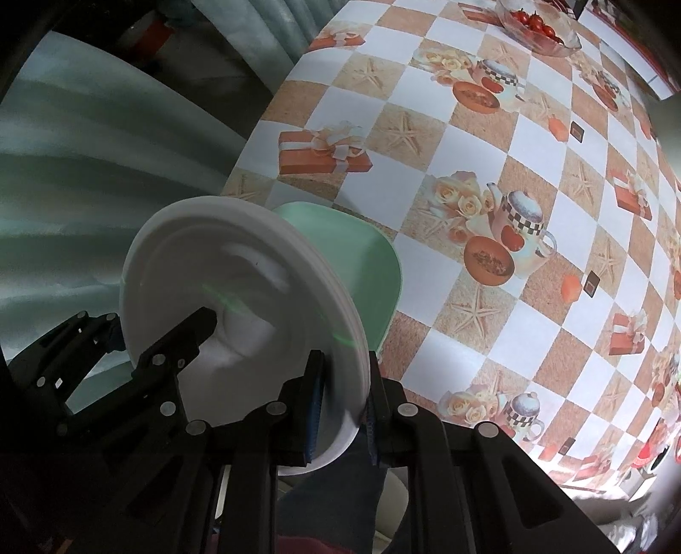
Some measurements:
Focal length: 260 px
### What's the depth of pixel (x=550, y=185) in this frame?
6.9 in.

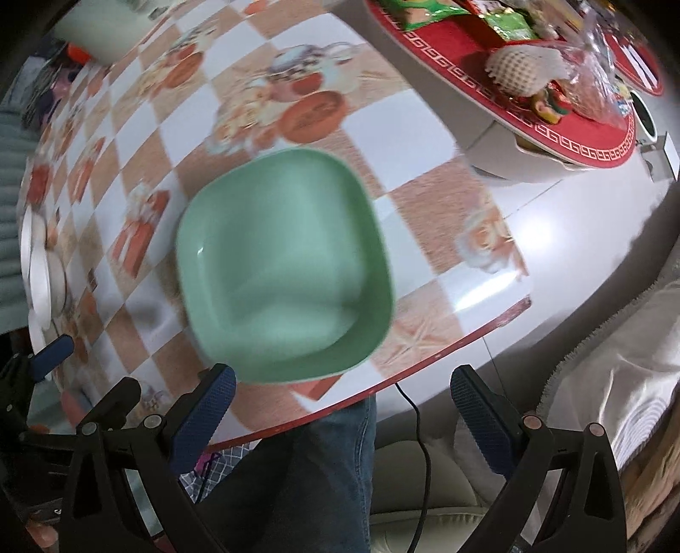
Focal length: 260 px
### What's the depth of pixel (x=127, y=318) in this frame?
7.9 in.

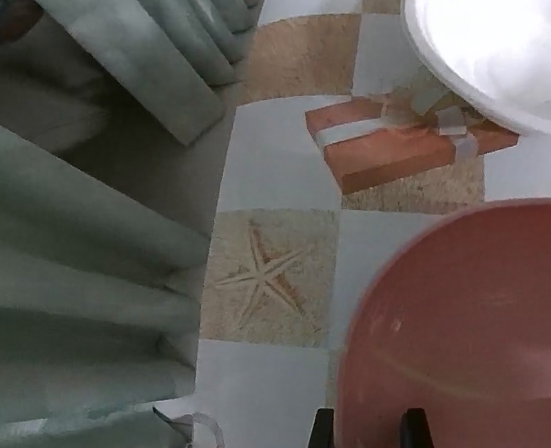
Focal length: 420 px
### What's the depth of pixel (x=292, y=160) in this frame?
7.6 in.

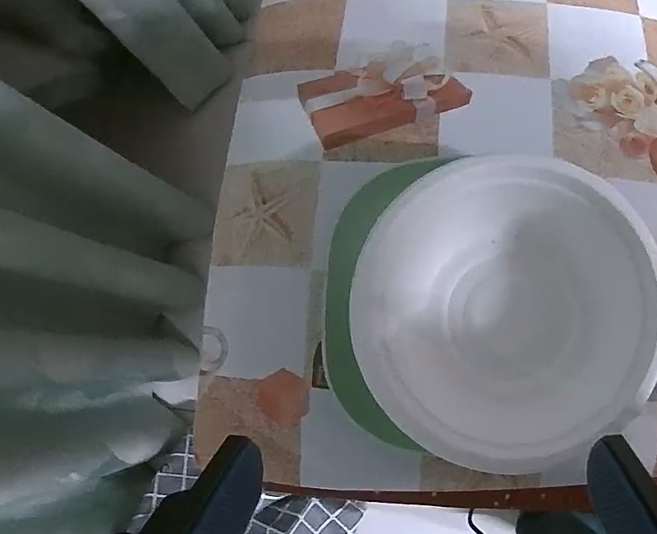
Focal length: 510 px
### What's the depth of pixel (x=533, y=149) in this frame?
8.9 in.

